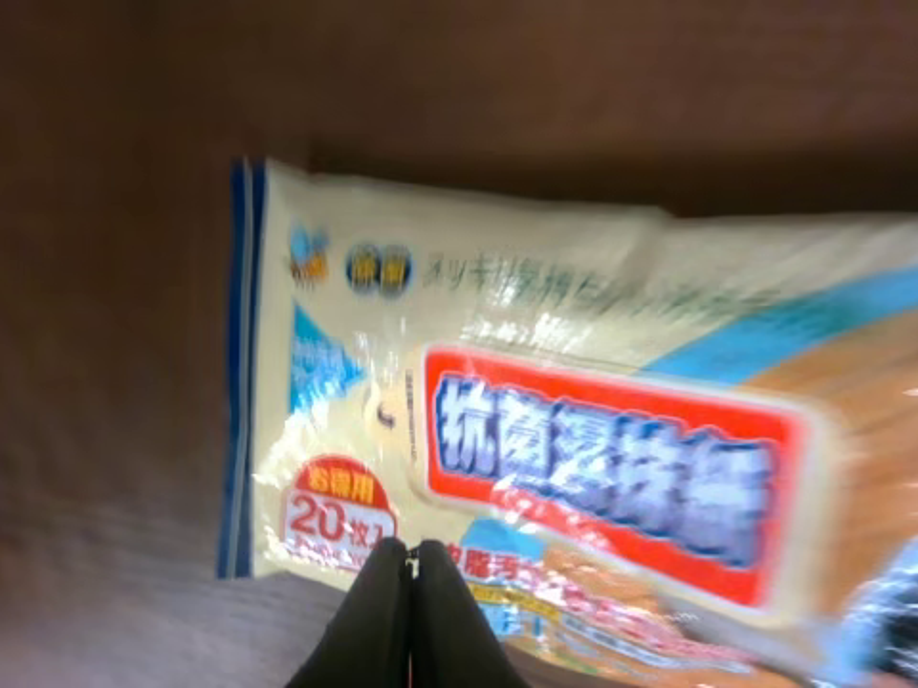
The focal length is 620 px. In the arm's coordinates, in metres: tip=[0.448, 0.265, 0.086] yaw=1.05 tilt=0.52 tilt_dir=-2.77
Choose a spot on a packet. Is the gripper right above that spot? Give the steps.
Packet: pixel (628, 398)
Where the gripper would land: (510, 459)
Gap right in the image ≈ 0.027 m
Gap up in the image ≈ 0.018 m
Image right, in the arm's axes = (cos(yaw), sin(yaw)) = (cos(1.05), sin(1.05)) = (0.498, 0.867)
Image up, in the arm's axes = (-sin(yaw), cos(yaw)) = (-0.867, 0.498)
Move = gap right × image right + gap up × image up = 0.027 × (0.498, 0.867) + 0.018 × (-0.867, 0.498) = (-0.002, 0.032) m
New position = tip + move = (0.448, 0.265) + (-0.002, 0.032) = (0.446, 0.297) m
Distance to move = √((-0.002)² + 0.032²) = 0.032 m
Lined up (within 0.02 m)? 0.032 ≥ 0.02, so no
